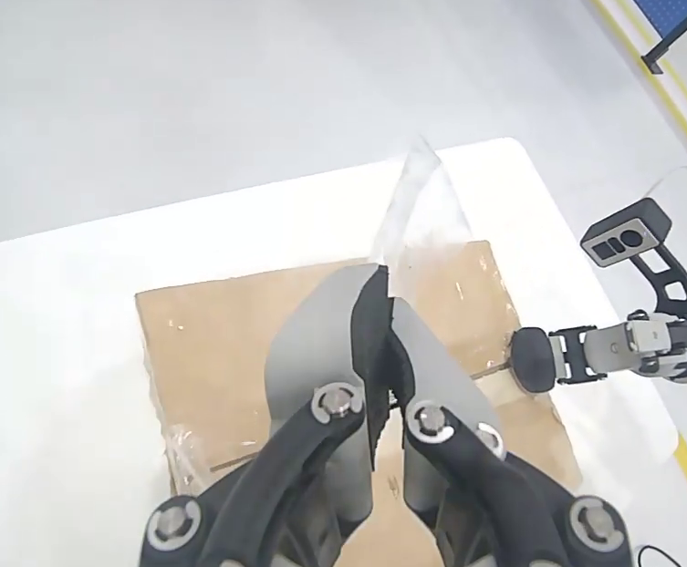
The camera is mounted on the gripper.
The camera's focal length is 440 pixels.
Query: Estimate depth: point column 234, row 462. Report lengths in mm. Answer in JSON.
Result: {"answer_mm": 268}
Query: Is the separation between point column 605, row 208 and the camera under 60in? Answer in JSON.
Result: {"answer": false}
